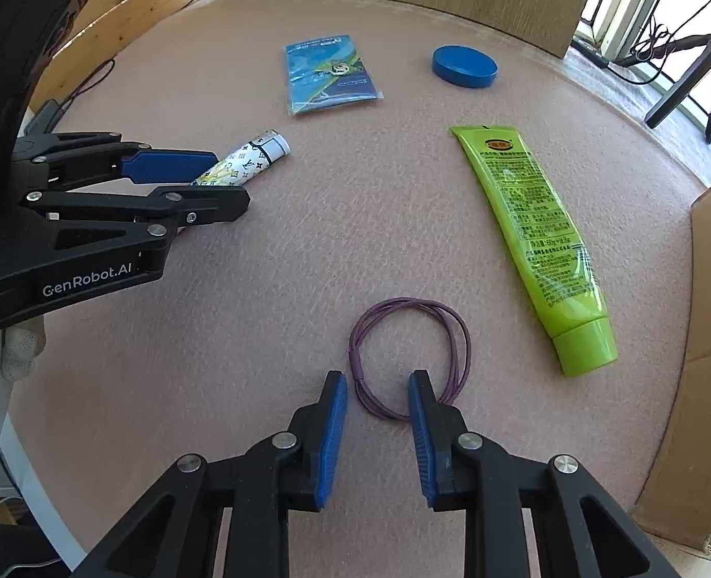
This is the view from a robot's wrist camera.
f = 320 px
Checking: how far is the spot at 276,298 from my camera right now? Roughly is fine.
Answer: about 5 in
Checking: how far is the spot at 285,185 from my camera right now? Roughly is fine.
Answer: about 6 in
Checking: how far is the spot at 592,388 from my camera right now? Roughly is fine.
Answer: about 4 in
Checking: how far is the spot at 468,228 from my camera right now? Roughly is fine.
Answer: about 6 in
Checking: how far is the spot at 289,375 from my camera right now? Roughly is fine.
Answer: about 5 in
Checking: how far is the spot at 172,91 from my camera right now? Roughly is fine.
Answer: about 8 in
